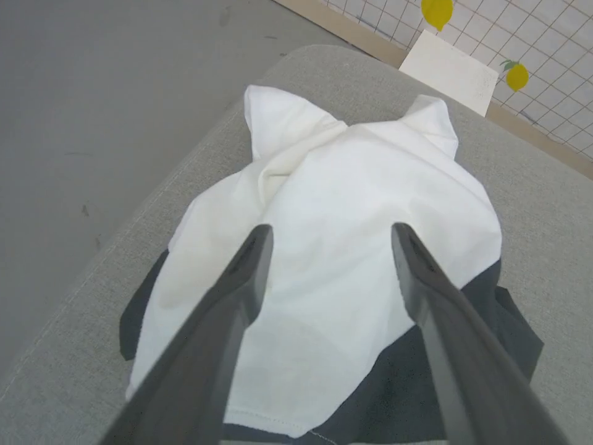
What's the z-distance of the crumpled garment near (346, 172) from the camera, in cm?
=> 19.9 centimeters
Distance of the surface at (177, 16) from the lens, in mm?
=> 828 millimeters
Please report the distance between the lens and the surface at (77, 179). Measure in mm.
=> 635 millimeters
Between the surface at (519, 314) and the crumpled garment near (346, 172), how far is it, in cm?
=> 17.9 centimeters
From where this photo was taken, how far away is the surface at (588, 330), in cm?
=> 23.9 centimeters
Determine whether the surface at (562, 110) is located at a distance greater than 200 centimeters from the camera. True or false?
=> false
